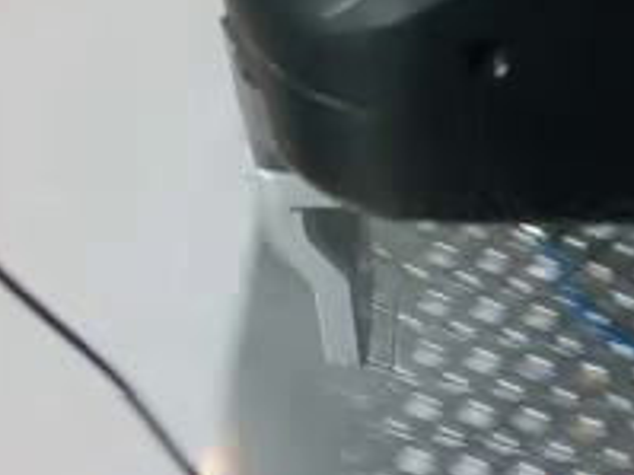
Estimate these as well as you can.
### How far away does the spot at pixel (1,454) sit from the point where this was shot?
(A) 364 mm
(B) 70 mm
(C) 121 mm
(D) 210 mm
A

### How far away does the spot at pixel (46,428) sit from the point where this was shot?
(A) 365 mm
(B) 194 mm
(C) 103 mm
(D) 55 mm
A

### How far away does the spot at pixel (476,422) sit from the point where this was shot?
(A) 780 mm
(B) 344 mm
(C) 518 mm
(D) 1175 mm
B

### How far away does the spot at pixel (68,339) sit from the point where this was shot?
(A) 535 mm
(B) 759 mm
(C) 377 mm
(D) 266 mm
C

